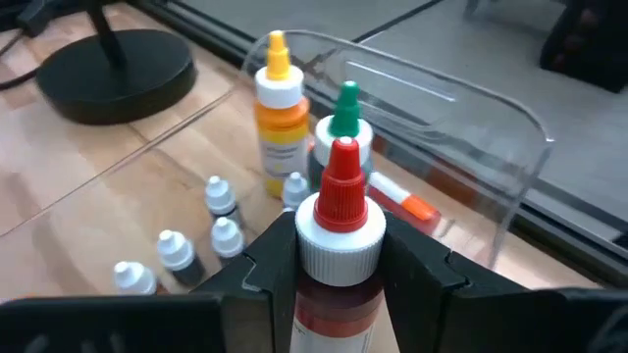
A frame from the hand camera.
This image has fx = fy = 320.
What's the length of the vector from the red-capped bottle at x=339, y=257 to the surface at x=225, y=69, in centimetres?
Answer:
34.2
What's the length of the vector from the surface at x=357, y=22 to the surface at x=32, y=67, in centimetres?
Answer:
242.0
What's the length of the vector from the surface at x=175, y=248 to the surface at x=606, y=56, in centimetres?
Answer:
248.5
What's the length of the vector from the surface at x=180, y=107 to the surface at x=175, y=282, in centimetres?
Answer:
19.2
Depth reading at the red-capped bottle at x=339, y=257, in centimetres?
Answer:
8.7
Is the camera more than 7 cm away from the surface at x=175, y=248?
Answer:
yes
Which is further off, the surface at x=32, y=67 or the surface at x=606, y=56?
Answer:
surface at x=606, y=56
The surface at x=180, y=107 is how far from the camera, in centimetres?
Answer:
32.6
